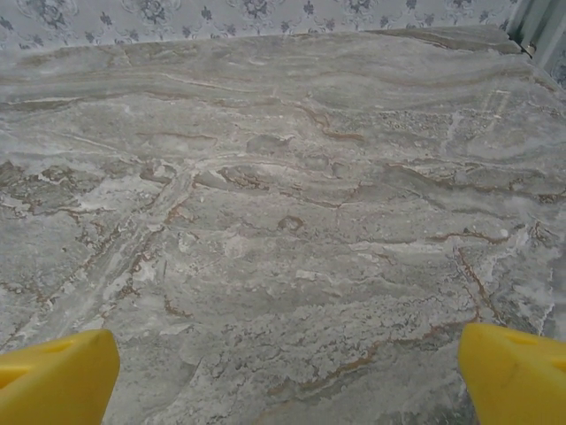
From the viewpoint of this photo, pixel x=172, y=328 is 0.168 meters away.
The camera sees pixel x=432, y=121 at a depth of 0.259 meters.
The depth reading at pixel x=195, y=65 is 0.325 meters.
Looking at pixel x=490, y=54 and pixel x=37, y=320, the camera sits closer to pixel x=37, y=320.
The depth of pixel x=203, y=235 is 0.203 meters.
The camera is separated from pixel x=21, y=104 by 0.302 meters.
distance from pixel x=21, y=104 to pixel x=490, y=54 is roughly 0.423 meters
